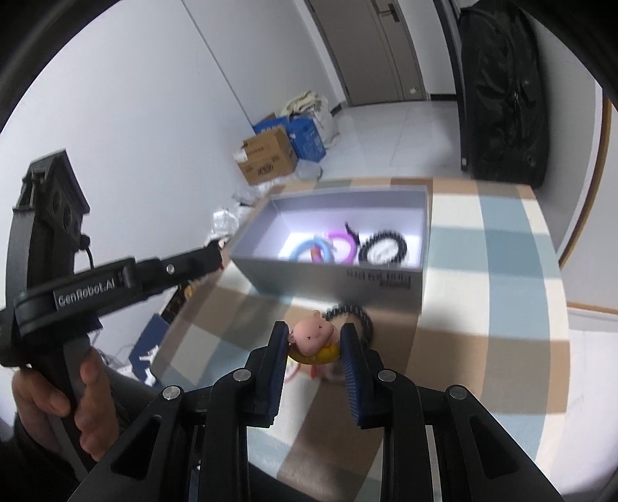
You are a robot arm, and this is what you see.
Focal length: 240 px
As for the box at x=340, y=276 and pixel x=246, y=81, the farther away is pixel x=246, y=81.
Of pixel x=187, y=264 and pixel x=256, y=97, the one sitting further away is pixel x=256, y=97.
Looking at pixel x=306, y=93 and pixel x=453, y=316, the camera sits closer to pixel x=453, y=316.
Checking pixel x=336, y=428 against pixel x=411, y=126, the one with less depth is pixel x=336, y=428.
